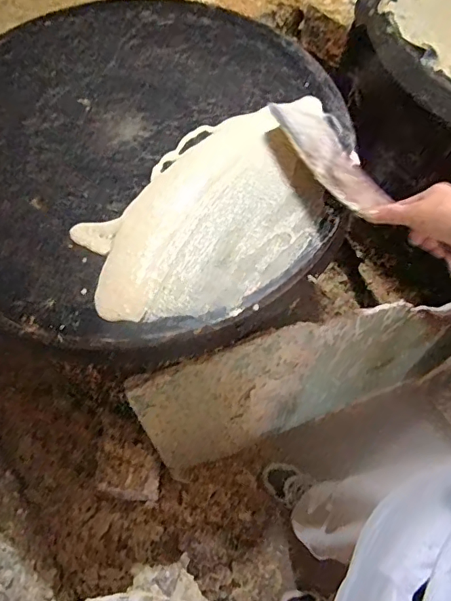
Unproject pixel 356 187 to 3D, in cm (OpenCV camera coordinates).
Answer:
(15.9, -13.3, 60.8)

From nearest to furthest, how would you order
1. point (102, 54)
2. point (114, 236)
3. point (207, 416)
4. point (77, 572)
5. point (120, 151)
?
point (114, 236) → point (120, 151) → point (102, 54) → point (207, 416) → point (77, 572)

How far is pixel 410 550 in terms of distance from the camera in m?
0.389

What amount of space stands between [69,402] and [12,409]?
127 mm

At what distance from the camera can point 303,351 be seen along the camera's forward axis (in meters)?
0.784

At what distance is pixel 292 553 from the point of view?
113.0cm

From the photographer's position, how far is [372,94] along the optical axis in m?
0.831

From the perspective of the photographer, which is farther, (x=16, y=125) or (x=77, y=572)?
(x=77, y=572)

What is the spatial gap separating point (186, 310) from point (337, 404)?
74.3cm

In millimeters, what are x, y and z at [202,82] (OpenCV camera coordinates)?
(-35, -309, 729)

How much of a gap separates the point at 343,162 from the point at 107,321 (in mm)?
371

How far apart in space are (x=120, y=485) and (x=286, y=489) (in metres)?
0.405

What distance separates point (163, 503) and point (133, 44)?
918mm

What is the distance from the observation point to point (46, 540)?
103.8 cm

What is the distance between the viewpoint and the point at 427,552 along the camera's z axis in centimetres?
37.2

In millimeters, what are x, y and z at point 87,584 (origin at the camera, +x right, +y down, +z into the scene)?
(-295, 612, 984)

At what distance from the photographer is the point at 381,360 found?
3.360 feet

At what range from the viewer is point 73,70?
74.7 centimetres

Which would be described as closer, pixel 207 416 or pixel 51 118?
pixel 51 118

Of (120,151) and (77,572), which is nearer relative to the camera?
(120,151)

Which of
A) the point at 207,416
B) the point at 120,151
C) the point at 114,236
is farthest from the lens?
the point at 207,416

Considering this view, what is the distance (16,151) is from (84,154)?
0.094m

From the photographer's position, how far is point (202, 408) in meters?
0.864
